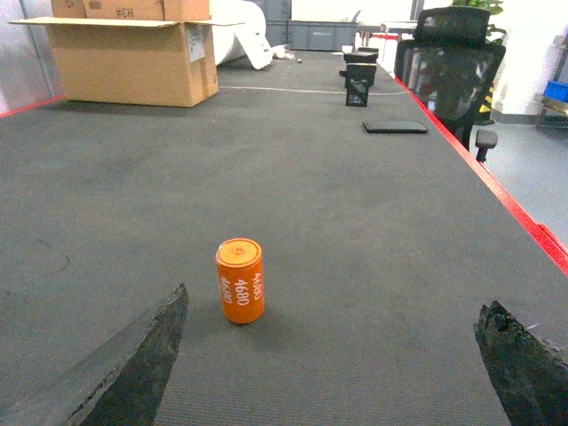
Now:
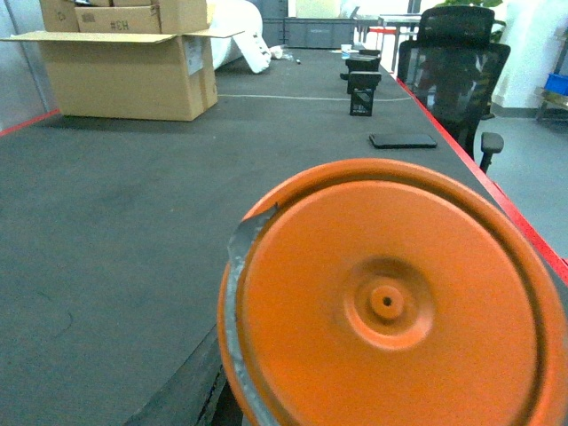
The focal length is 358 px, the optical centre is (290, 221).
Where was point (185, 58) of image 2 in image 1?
[186, 45]
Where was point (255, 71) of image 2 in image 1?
[256, 67]
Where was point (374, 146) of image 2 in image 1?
[366, 131]
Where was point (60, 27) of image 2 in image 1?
[68, 14]
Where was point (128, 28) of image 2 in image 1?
[132, 16]
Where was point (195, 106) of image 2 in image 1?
[196, 94]
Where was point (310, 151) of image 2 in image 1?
[304, 133]
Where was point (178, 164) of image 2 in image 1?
[177, 142]
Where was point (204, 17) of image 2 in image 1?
[207, 8]
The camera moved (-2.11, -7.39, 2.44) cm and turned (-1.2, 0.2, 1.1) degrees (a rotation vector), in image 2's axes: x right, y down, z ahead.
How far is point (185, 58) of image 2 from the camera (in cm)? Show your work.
Same point in image 1: (186, 45)
Lens distortion: small
Corrected for the turn = (186, 45) rotated by (1.2, -0.2, -1.1) degrees = (180, 37)
Shift in y = 37 − 58 = -21 px
Pixels from centre = 37 − 221 = -184 px
Depth = (focal length × move down − pixels from centre × move ahead) ÷ shift = (358 × (-7.39) − (-184) × 2.44) ÷ (-21) = (-2645.62 − (-448.96)) ÷ (-21) = -2196.66 ÷ (-21) = 104.6 cm
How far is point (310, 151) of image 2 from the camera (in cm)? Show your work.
Same point in image 1: (304, 133)
Lens distortion: small
Corrected for the turn = (304, 133) rotated by (1.2, -0.2, -1.1) degrees = (301, 125)
Shift in y = 125 − 151 = -26 px
Pixels from centre = 125 − 221 = -96 px
Depth = (focal length × move down − pixels from centre × move ahead) ÷ shift = (358 × (-7.39) − (-96) × 2.44) ÷ (-26) = (-2645.62 − (-234.24)) ÷ (-26) = -2411.38 ÷ (-26) = 92.7 cm
